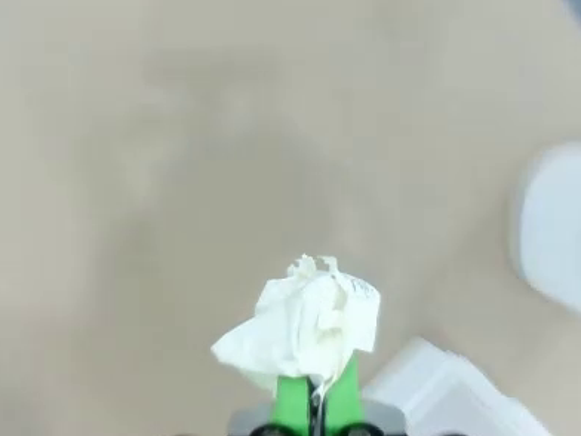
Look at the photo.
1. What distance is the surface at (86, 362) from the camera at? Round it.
37 cm
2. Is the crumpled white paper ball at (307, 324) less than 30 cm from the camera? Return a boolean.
true
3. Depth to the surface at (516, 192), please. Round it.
41 cm
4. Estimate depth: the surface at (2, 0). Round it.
32 cm
